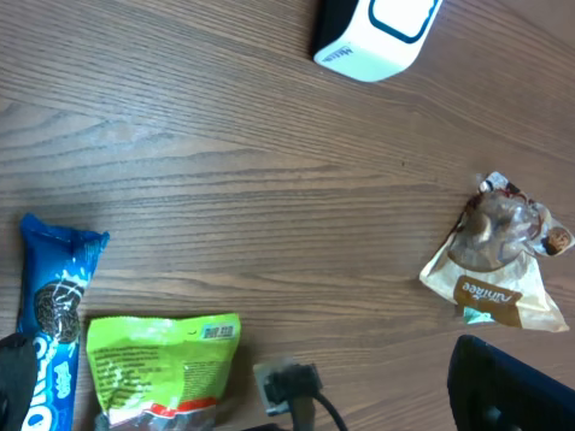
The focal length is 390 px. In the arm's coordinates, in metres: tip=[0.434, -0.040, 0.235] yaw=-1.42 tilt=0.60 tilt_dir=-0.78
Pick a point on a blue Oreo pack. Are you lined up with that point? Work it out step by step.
Blue Oreo pack: at (64, 248)
Spot straight below the gripper: (90, 232)
Error right in the picture ≈ -0.019 m
Error up in the picture ≈ -0.009 m
Picture right, in the arm's axes = (cos(yaw), sin(yaw)) = (cos(-1.42), sin(-1.42)) = (0.150, -0.989)
Picture up, in the arm's axes = (-sin(yaw), cos(yaw)) = (0.989, 0.150)
Move = error right × picture right + error up × picture up = -0.019 × (0.150, -0.989) + (-0.009) × (0.989, 0.150) = (-0.012, 0.017) m
Target = tip + move = (0.434, -0.040) + (-0.012, 0.017) = (0.422, -0.023) m
Length of the move = √((-0.012)² + 0.017²) = 0.021 m
Lined up (within 0.02 m)? 0.021 ≥ 0.02, so no
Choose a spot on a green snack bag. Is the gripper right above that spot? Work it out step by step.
Green snack bag: at (158, 359)
Spot straight below the gripper: (90, 232)
Error right in the picture ≈ 0.051 m
Error up in the picture ≈ -0.111 m
Picture right, in the arm's axes = (cos(yaw), sin(yaw)) = (cos(-1.42), sin(-1.42)) = (0.150, -0.989)
Picture up, in the arm's axes = (-sin(yaw), cos(yaw)) = (0.989, 0.150)
Move = error right × picture right + error up × picture up = 0.051 × (0.150, -0.989) + (-0.111) × (0.989, 0.150) = (-0.102, -0.067) m
Target = tip + move = (0.434, -0.040) + (-0.102, -0.067) = (0.332, -0.107) m
Length of the move = √((-0.102)² + (-0.067)²) = 0.122 m
Lined up (within 0.02 m)? 0.122 ≥ 0.02, so no
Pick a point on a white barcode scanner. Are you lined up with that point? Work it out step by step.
White barcode scanner: at (373, 30)
Spot straight below the gripper: (90, 232)
Error right in the picture ≈ 0.232 m
Error up in the picture ≈ 0.170 m
Picture right, in the arm's axes = (cos(yaw), sin(yaw)) = (cos(-1.42), sin(-1.42)) = (0.150, -0.989)
Picture up, in the arm's axes = (-sin(yaw), cos(yaw)) = (0.989, 0.150)
Move = error right × picture right + error up × picture up = 0.232 × (0.150, -0.989) + 0.170 × (0.989, 0.150) = (0.203, -0.204) m
Target = tip + move = (0.434, -0.040) + (0.203, -0.204) = (0.637, -0.244) m
Length of the move = √(0.203² + (-0.204)²) = 0.288 m
Lined up (within 0.02 m)? 0.288 ≥ 0.02, so no
